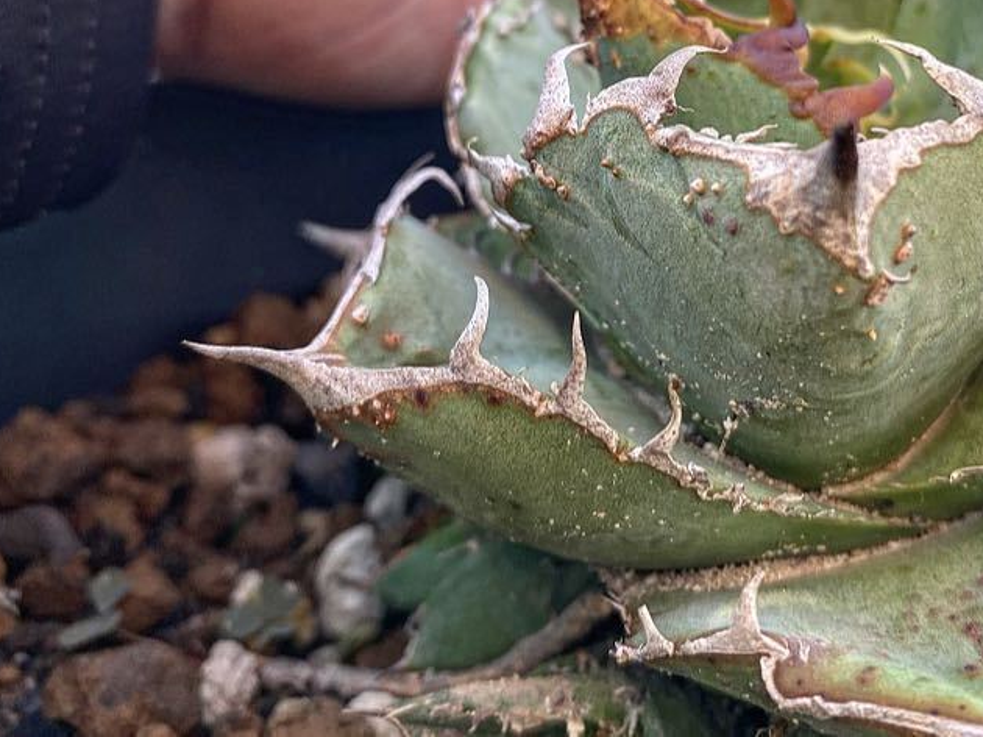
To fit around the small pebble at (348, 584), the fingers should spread 0.8cm.
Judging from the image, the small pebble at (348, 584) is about 1.6cm long.
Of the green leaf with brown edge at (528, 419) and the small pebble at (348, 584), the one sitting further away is the small pebble.
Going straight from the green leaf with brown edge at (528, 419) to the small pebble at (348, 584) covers 9.6cm.
